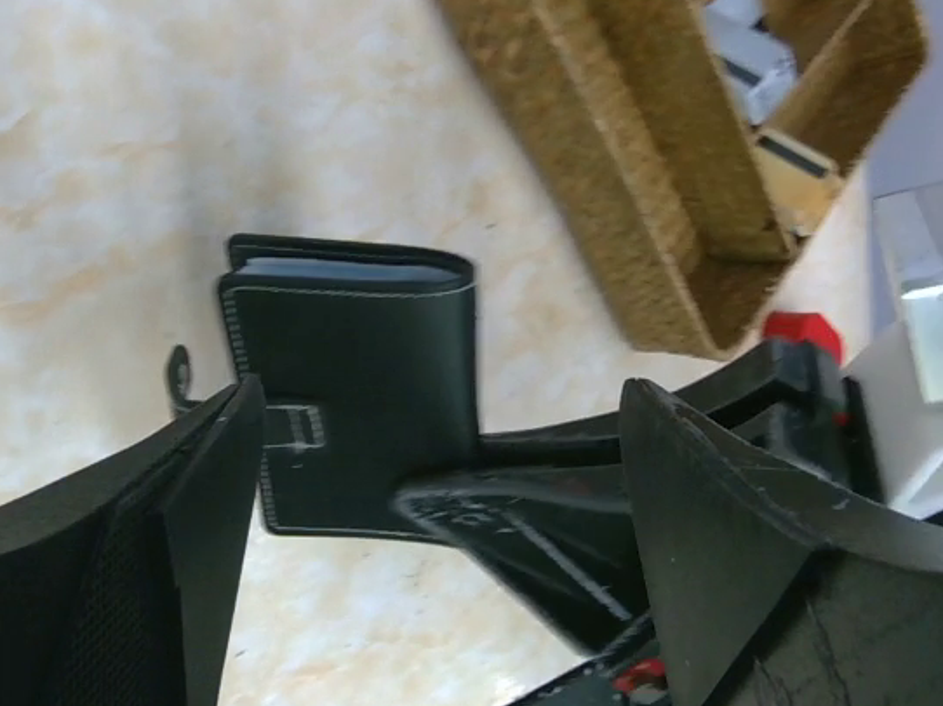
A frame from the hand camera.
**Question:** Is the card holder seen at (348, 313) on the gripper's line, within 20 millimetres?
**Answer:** no

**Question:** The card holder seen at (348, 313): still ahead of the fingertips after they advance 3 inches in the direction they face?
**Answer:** no

